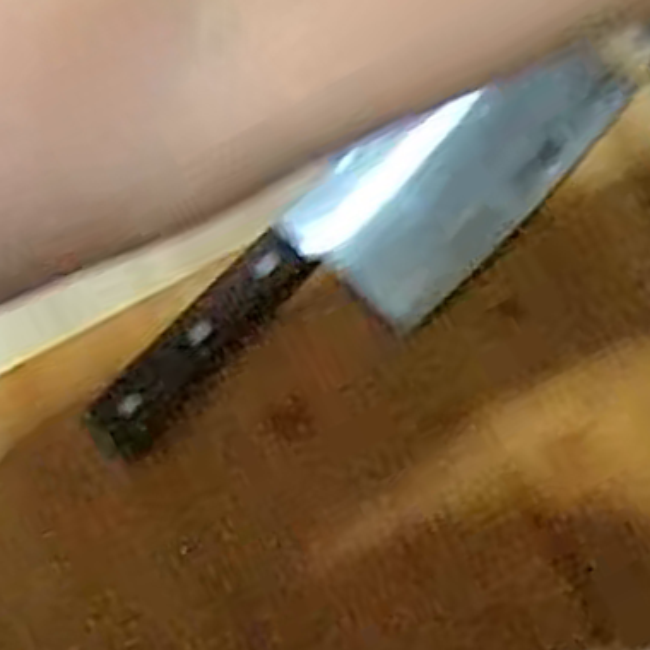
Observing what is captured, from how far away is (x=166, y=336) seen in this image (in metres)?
0.576

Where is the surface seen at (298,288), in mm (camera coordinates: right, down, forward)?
(-12, -17, 586)

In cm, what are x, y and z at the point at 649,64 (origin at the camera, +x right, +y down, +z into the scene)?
(15.9, -12.7, 62.7)

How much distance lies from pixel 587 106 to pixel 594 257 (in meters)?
0.075

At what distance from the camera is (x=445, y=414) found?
588mm

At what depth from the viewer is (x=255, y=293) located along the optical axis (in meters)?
0.583

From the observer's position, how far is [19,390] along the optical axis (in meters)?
0.578

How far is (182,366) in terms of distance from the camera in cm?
57.7

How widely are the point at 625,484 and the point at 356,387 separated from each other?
4.85 inches

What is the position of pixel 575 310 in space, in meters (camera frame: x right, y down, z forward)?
(0.115, -0.007, 0.602)

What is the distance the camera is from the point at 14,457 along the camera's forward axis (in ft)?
1.874

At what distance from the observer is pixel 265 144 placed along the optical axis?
18.3 centimetres

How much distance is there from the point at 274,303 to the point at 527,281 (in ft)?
0.387

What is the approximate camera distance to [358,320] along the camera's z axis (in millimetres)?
589

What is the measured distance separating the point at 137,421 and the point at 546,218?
0.688ft

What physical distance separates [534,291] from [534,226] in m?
0.031

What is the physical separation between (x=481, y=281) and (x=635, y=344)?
74mm

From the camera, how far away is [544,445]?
1.908 ft
